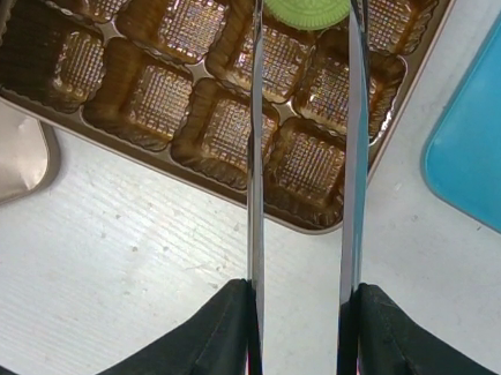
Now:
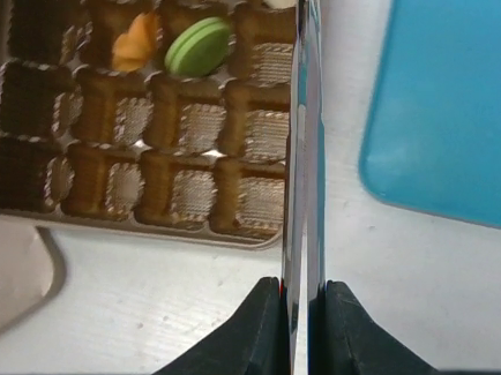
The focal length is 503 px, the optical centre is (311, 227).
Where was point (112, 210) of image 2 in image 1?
[133, 118]
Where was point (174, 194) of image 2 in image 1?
[211, 123]
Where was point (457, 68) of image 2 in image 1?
out of view
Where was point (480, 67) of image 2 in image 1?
out of view
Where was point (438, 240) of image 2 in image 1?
[476, 249]
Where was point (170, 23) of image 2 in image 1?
out of view
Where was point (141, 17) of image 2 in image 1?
out of view
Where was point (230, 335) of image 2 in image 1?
on the gripper
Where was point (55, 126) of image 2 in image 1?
out of view
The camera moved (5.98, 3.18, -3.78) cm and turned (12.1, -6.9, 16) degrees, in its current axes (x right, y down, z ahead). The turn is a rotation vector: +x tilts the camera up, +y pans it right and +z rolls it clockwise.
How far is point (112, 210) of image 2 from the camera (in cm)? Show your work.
In image 1: (133, 118)
Lens distortion: small
Without the rotation = (133, 118) rotated by (-12.1, 6.9, -16) degrees = (193, 269)
Shift in x = 193 - 112 = 81 px
Pixels from centre = 193 - 311 = -118 px
Depth = (focal length * move right - pixels from centre * move ahead) / shift = (503 * 5.98 - (-118) * (-3.78)) / 81 = (3007.94 - 446.04) / 81 = 2561.9 / 81 = 31.6 cm
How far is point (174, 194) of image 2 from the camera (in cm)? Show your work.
In image 1: (211, 123)
Lens distortion: small
Without the rotation = (211, 123) rotated by (-12.1, 6.9, -16) degrees = (264, 252)
Shift in x = 264 - 174 = 90 px
Pixels from centre = 264 - 311 = -47 px
Depth = (focal length * move right - pixels from centre * move ahead) / shift = (503 * 5.98 - (-47) * (-3.78)) / 90 = (3007.94 - 177.66) / 90 = 2830.28 / 90 = 31.4 cm
